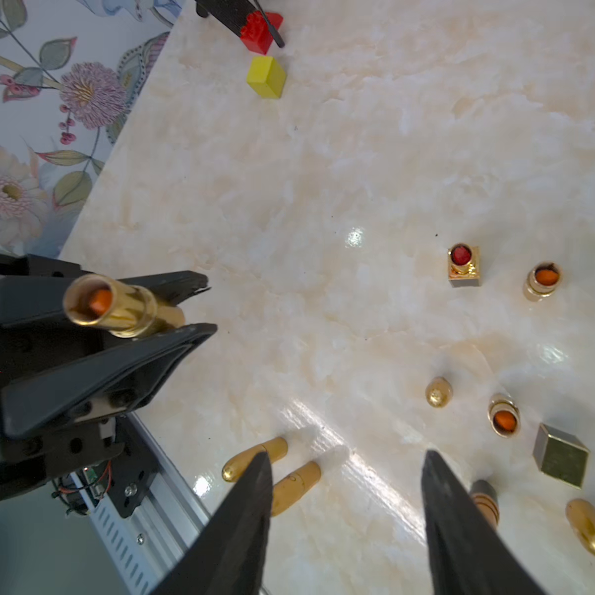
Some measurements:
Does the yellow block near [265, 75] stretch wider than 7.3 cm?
nope

